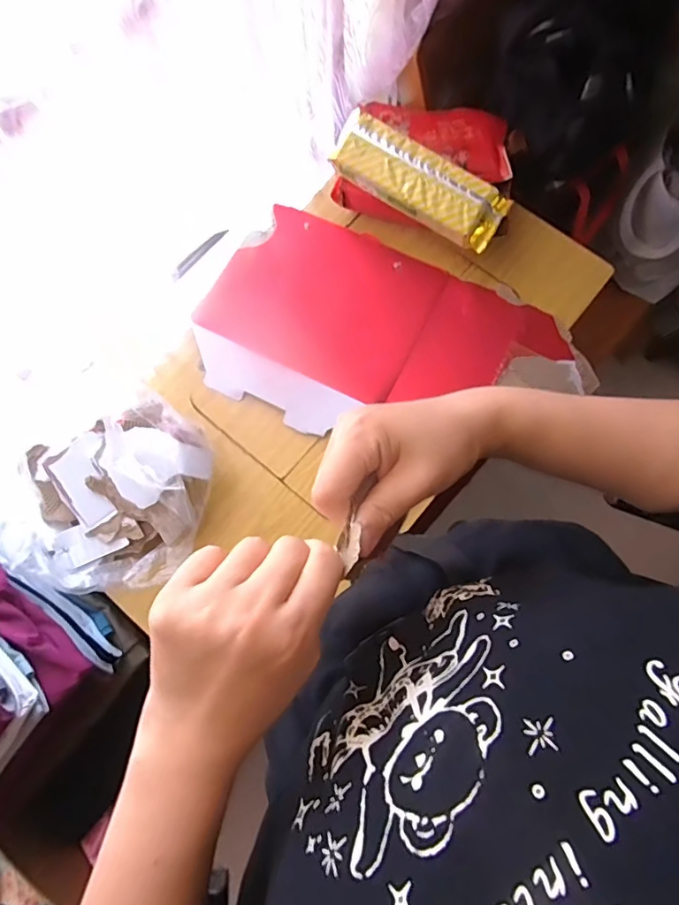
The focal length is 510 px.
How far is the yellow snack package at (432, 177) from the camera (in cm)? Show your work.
Edges: (348, 116), (512, 206)
True size ~ 25.7 cm
Size in the image = sqrt((512 - 348)**2 + (206 - 116)**2) = 187 px
Depth = focal length * true size / size in the image = 510 * 25.7 / 187 = 70.1 cm
